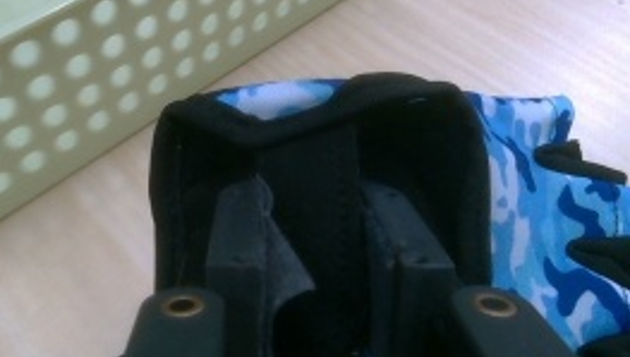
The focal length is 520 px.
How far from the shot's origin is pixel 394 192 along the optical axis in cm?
9.4

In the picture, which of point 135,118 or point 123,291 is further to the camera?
point 135,118

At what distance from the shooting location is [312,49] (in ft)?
0.876

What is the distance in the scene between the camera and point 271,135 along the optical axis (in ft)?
0.296

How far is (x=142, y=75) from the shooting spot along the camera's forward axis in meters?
0.205

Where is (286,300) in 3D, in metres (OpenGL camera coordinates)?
(-0.005, -0.020, -0.083)

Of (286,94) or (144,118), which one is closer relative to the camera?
(286,94)

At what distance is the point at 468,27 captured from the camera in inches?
11.22

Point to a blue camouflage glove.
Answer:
(542, 212)

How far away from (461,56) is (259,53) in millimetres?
101

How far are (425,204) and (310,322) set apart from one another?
30 mm

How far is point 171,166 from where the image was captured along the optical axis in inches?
3.69

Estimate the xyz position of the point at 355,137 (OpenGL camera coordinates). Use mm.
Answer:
(7, 7, -93)

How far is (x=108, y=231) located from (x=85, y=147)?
37mm

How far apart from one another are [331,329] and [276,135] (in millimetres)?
34

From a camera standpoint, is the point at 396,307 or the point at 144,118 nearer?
the point at 396,307

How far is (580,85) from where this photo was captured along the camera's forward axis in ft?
0.882

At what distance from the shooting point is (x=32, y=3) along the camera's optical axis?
0.269 m
